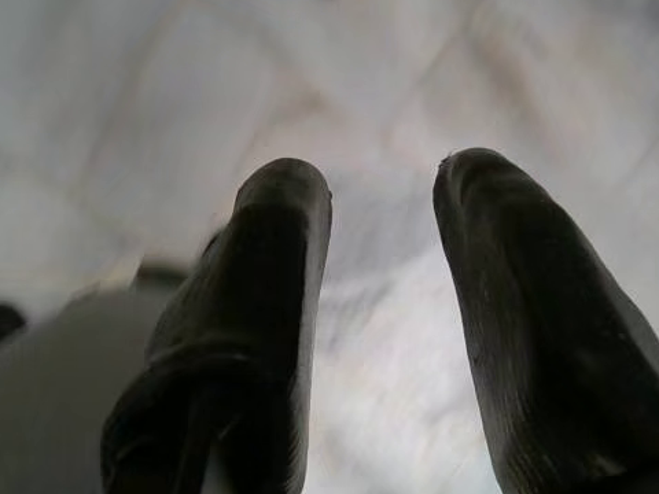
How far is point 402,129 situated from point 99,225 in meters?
0.362

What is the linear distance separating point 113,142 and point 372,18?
0.327 metres

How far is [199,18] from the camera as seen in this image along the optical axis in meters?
0.632

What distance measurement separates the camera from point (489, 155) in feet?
0.302

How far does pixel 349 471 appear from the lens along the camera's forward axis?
2.244 feet

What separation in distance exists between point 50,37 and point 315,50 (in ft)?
0.951

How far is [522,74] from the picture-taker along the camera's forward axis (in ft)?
2.166

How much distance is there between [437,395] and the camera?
682 millimetres

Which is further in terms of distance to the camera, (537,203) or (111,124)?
(111,124)

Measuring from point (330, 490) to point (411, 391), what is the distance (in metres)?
0.153

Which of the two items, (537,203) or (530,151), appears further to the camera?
(530,151)

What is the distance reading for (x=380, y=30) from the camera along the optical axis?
0.647 metres

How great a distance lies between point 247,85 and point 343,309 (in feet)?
0.924

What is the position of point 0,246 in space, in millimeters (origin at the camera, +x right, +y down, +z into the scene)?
(-361, -1, 637)

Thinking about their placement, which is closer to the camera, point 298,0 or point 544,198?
point 544,198

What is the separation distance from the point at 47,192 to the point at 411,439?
1.665 feet

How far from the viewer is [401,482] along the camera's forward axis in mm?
688

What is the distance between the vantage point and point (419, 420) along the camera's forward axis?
0.684m

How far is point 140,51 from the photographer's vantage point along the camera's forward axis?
2.068 feet

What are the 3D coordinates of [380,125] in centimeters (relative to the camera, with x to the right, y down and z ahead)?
(6.0, -14.3, 65.3)

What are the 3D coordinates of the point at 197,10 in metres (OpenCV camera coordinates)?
(-0.150, -0.267, 0.631)
